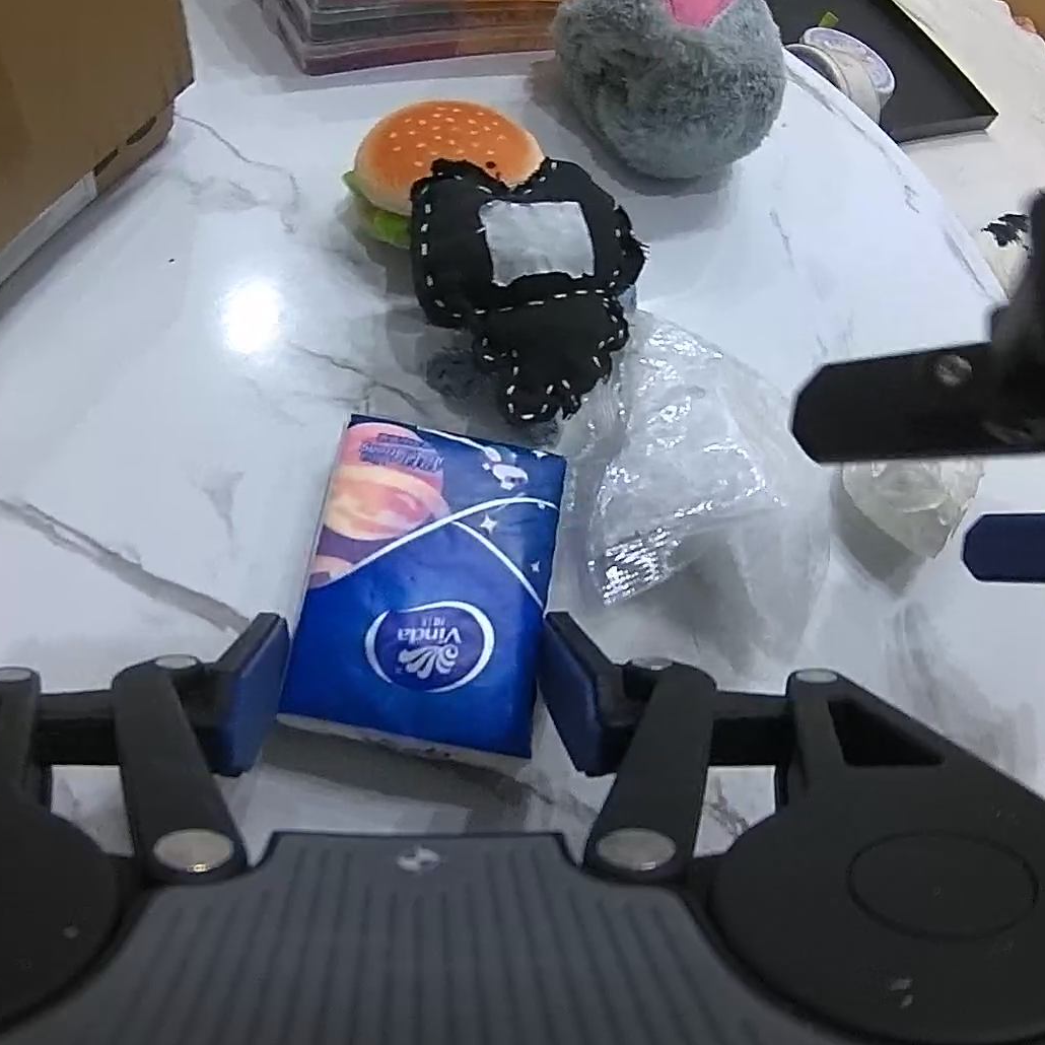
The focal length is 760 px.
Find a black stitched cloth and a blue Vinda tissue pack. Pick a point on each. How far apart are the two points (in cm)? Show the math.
Black stitched cloth: pixel (525, 279), depth ≈ 16.7 cm
Blue Vinda tissue pack: pixel (424, 582), depth ≈ 14.4 cm
Offset across the image ≈ 6.8 cm
Depth offset = 16.7 - 14.4 = 2.3 cm
Distance = √(offset across the image² + depth offset²) = √(6.8² + 2.3²) = 7.2 cm
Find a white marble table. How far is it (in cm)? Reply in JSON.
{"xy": [67, 403], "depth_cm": 18.7}
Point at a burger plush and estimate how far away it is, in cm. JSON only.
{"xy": [433, 132], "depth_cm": 20.8}
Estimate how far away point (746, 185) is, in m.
0.269
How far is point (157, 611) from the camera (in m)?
0.165
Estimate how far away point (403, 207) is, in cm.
20.1
